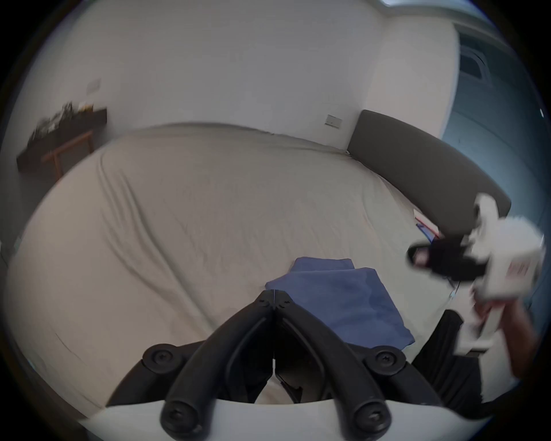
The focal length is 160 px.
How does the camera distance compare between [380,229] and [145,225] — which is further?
[380,229]

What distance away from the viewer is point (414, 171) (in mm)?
838

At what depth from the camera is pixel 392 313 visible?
0.223 m

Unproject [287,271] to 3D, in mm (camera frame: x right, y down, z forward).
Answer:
(21, 88, 277)

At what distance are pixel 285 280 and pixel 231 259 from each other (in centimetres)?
9.6

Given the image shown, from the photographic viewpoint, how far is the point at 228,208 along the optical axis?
0.365 m

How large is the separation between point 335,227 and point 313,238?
0.309 ft

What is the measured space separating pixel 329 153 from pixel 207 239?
116.9 cm

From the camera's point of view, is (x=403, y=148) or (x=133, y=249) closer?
(x=133, y=249)

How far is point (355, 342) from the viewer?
18.0 cm

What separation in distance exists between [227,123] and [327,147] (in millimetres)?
887

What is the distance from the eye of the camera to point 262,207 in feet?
1.314

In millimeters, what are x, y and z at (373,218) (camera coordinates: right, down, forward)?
(351, -10, 518)

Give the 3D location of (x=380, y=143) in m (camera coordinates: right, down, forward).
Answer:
(0.885, -0.657, 1.095)

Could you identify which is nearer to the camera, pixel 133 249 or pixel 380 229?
pixel 133 249

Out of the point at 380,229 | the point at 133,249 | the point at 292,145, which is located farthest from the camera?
the point at 292,145

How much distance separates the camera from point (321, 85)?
3.383 ft

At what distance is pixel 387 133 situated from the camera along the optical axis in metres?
1.010

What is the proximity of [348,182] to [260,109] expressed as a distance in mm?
916

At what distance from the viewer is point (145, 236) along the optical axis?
243mm

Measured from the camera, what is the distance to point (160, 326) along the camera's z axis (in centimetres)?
14.8

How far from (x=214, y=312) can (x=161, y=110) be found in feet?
4.584

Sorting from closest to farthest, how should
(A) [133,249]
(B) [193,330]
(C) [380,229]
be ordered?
(B) [193,330] < (A) [133,249] < (C) [380,229]
